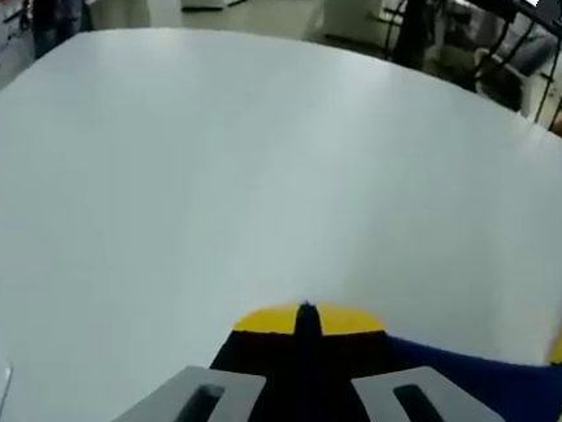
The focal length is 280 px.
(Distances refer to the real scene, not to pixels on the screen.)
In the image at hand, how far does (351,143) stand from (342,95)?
6.8cm

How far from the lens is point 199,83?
0.244 m

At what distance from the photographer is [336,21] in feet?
5.602

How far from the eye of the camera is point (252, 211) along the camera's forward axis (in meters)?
0.159

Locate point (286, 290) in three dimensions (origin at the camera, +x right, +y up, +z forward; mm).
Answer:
(2, -39, 132)

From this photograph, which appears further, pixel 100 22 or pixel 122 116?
pixel 100 22

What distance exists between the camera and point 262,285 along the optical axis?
0.133 m

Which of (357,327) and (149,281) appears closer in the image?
(357,327)

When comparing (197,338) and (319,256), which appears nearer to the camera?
(197,338)

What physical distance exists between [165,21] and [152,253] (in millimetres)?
2758

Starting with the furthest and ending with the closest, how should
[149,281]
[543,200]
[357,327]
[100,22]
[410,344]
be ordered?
[100,22] > [543,200] > [149,281] > [410,344] > [357,327]

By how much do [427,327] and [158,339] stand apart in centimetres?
13.2

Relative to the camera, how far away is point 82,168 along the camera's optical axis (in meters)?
0.180

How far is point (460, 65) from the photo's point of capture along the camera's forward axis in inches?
43.49

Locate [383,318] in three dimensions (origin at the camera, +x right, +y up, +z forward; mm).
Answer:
(49, -54, 122)

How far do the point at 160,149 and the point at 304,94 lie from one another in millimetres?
133

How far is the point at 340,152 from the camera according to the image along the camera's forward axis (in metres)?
0.187

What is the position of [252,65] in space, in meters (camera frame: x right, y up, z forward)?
(-0.033, 0.154, 0.265)

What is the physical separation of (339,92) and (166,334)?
233 mm

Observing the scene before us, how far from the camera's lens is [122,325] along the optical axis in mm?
117

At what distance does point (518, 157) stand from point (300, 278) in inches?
9.57

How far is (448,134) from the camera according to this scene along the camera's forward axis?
0.672 feet

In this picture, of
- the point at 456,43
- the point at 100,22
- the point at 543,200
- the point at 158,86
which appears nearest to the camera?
the point at 543,200
